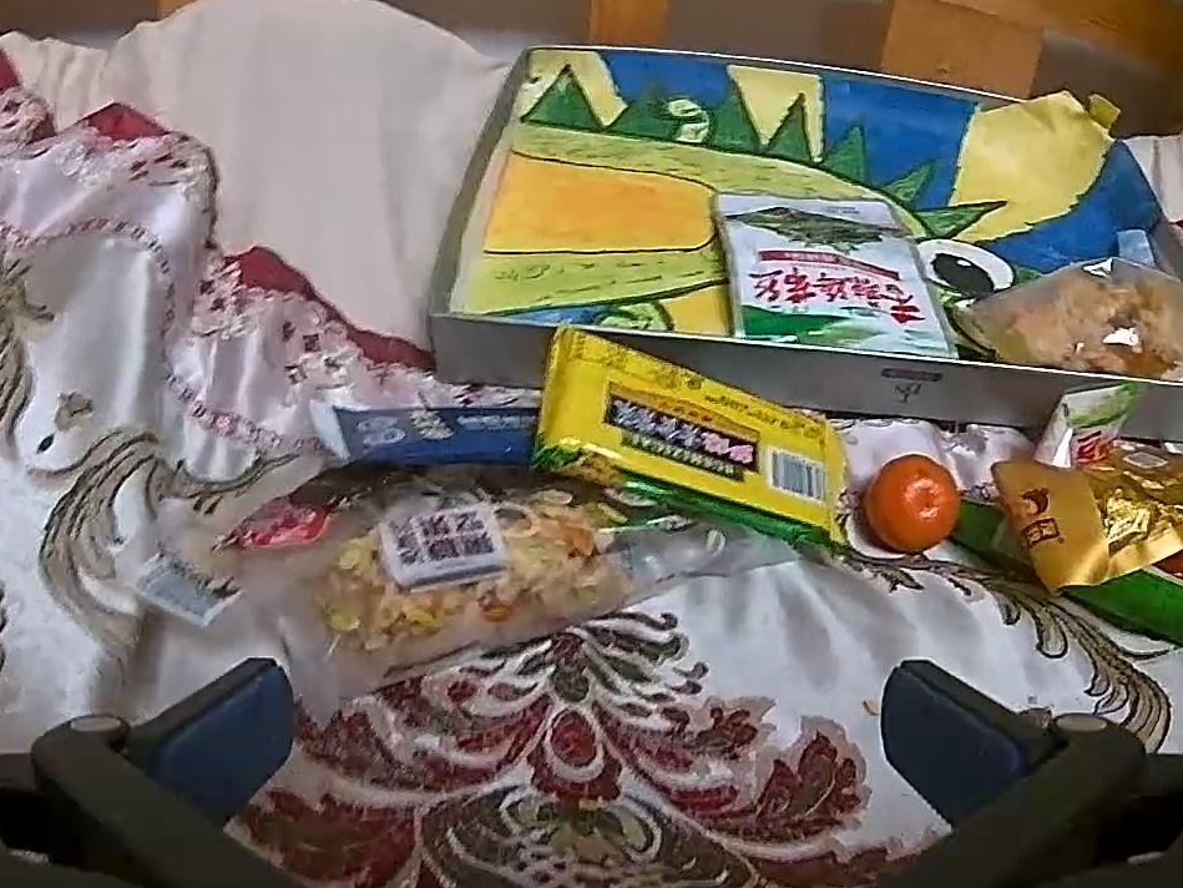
The white label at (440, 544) or the yellow pack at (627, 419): which is wider in real life? -> the yellow pack
For a robot that picked up the white label, which way would it carry it to reach the yellow pack, left or right in the frame? -> right
